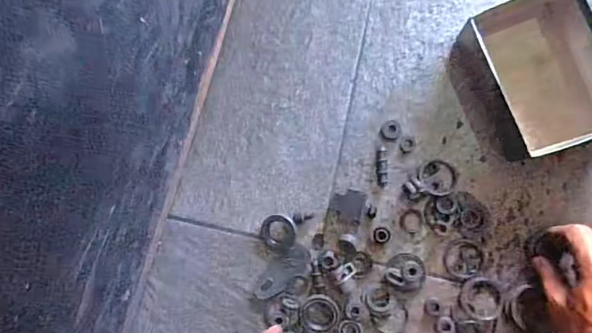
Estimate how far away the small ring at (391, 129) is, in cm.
45.7
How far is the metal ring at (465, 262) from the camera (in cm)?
44.1
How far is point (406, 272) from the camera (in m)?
0.44
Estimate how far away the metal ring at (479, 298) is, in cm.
43.0
